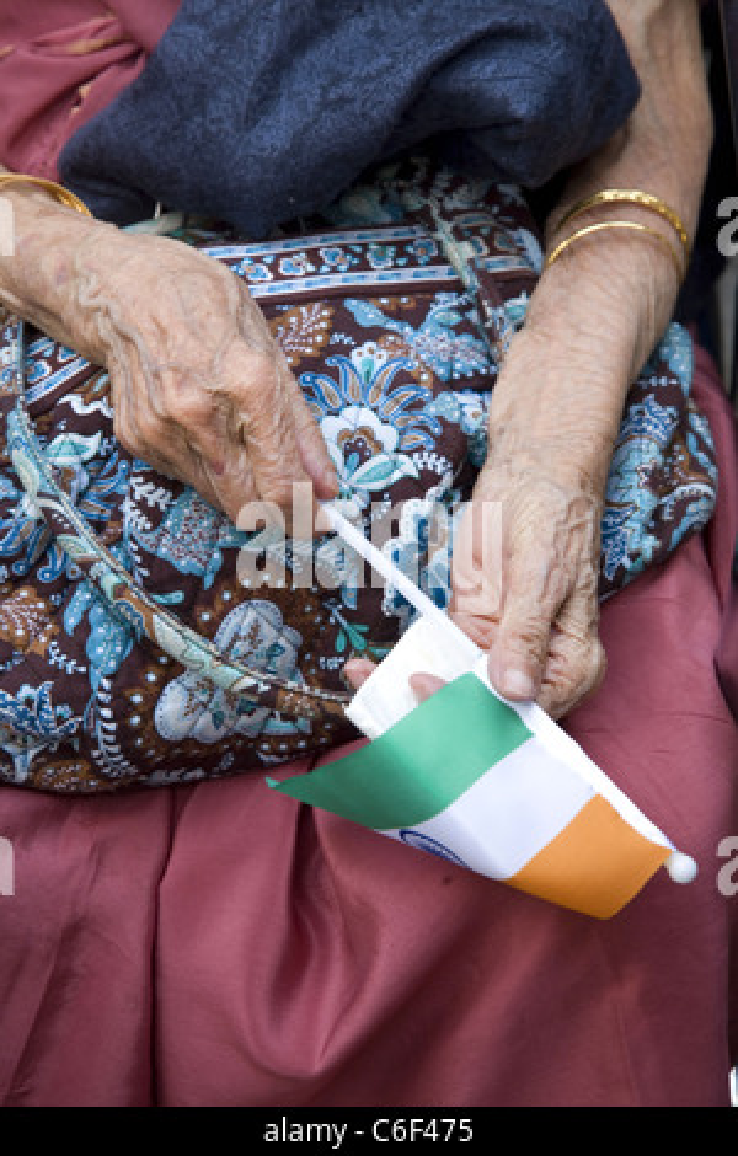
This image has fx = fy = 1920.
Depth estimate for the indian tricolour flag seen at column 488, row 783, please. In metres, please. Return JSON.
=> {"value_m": 0.767}
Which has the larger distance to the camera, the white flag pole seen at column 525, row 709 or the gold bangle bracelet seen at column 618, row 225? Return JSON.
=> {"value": "gold bangle bracelet"}
